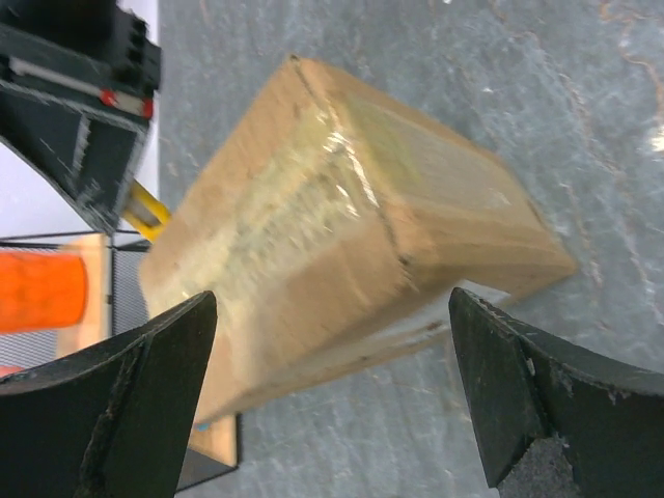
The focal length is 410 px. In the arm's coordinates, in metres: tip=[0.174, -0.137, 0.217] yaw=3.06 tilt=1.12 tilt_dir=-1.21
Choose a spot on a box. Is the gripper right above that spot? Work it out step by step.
Box: pixel (333, 225)
Going straight down, the gripper lands at: (333, 301)
Error right in the image ≈ 0.005 m
Error up in the image ≈ 0.026 m
Image right, in the arm's axes = (cos(yaw), sin(yaw)) = (cos(3.06), sin(3.06)) = (-0.997, 0.082)
Image up, in the arm's axes = (-sin(yaw), cos(yaw)) = (-0.082, -0.997)
Move = error right × image right + error up × image up = 0.005 × (-0.997, 0.082) + 0.026 × (-0.082, -0.997) = (-0.007, -0.026) m
Target = tip + move = (0.174, -0.137) + (-0.007, -0.026) = (0.167, -0.163) m
Length of the move = √((-0.007)² + (-0.026)²) = 0.027 m
Lined up (within 0.02 m)? 0.027 ≥ 0.02, so no
